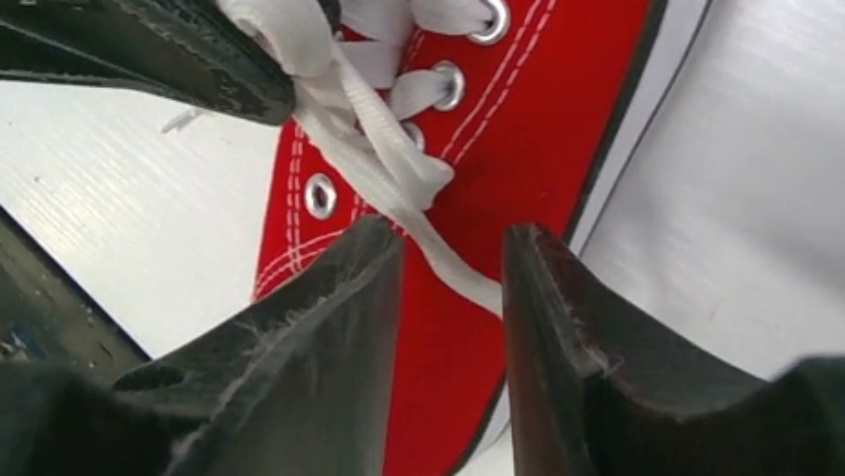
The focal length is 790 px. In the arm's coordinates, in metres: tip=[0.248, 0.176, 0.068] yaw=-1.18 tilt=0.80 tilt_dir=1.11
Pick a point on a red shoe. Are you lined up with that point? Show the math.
Red shoe: at (518, 20)
Where the gripper would land if lowered straight down: (480, 215)
Offset right in the picture ≈ 0.004 m
Offset up in the picture ≈ 0.038 m
Picture right, in the arm's axes = (cos(yaw), sin(yaw)) = (cos(-1.18), sin(-1.18)) = (0.381, -0.925)
Picture up, in the arm's axes = (-sin(yaw), cos(yaw)) = (0.925, 0.381)
Move = offset right * picture right + offset up * picture up = 0.004 * (0.381, -0.925) + 0.038 * (0.925, 0.381) = (0.037, 0.011) m
New position = tip + move = (0.248, 0.176) + (0.037, 0.011) = (0.285, 0.187) m
Length of the move = sqrt(0.037^2 + 0.011^2) = 0.039 m
Lined up (within 0.02 m)? 0.039 >= 0.02, so no
